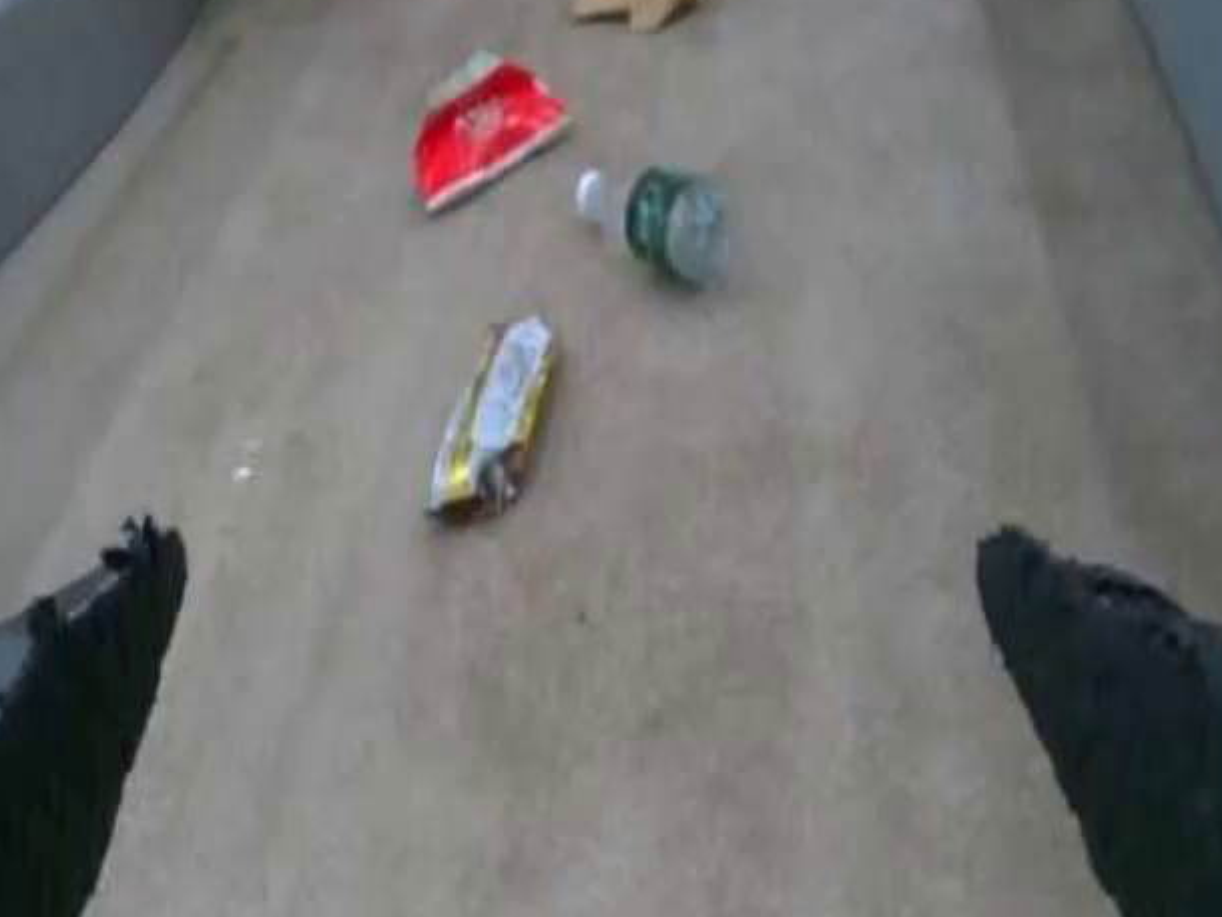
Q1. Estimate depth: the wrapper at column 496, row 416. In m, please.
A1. I'd estimate 0.711m.

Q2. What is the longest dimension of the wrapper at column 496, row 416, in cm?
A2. It's about 15.8cm long.

